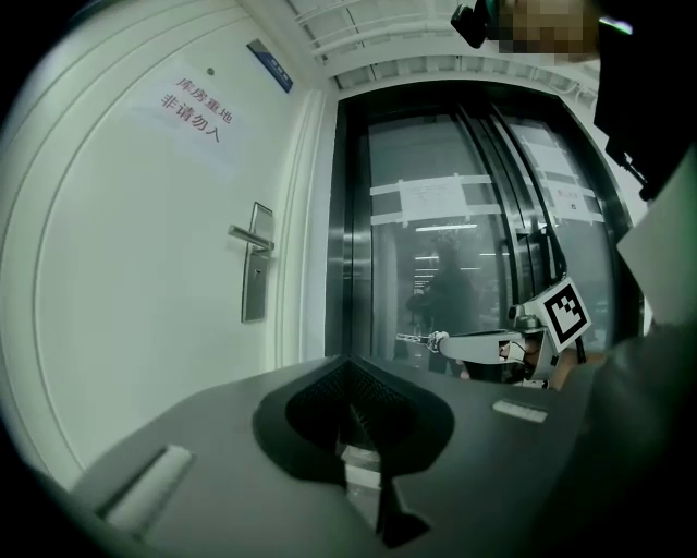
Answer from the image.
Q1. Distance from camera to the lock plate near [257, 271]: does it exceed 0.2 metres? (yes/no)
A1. yes

